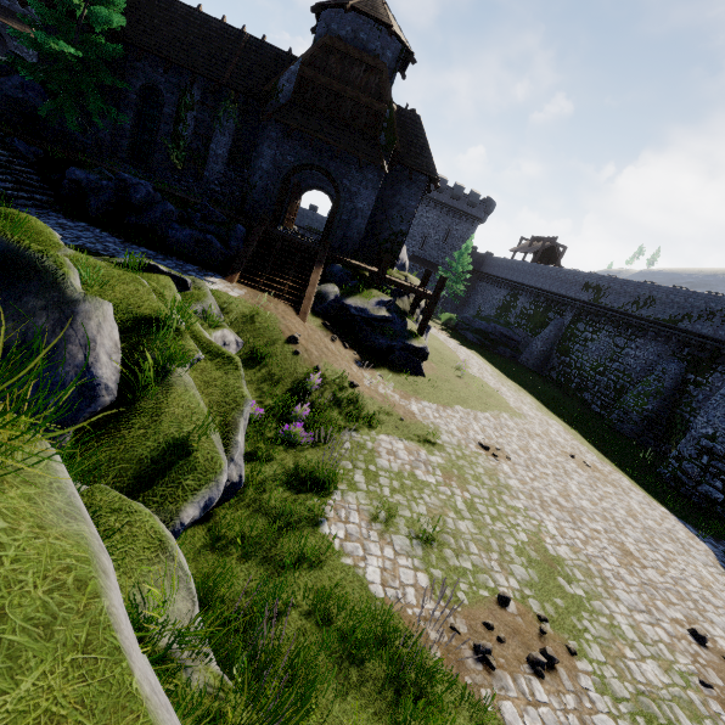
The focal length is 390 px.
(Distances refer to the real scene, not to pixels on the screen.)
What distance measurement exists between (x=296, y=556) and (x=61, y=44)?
70.9ft

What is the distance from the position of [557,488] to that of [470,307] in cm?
4924

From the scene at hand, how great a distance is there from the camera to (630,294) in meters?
30.7

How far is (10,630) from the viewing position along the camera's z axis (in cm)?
146

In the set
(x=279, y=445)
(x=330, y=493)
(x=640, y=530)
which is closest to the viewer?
(x=330, y=493)

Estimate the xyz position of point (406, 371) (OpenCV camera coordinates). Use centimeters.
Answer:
(219, 44, 1930)

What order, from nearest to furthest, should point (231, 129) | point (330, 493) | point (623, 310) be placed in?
point (330, 493), point (231, 129), point (623, 310)

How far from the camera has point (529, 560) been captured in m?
8.90

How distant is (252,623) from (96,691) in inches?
158

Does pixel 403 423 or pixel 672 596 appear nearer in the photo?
pixel 672 596

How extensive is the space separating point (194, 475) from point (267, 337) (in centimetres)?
727

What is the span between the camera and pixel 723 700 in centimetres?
716

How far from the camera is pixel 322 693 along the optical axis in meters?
4.66

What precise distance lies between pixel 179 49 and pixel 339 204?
1145cm

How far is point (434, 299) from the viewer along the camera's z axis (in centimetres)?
1956

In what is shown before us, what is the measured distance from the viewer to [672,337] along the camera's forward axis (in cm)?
2683

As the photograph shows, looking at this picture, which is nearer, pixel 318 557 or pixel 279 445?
pixel 318 557

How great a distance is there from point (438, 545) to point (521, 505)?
13.8ft

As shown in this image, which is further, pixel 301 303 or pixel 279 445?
pixel 301 303

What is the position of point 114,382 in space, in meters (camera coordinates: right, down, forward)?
(-3.51, 0.28, 5.50)

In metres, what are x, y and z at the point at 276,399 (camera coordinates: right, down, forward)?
(-2.35, 1.01, 10.66)

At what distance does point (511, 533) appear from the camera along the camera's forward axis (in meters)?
9.64

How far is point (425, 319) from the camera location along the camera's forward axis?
65.1 feet
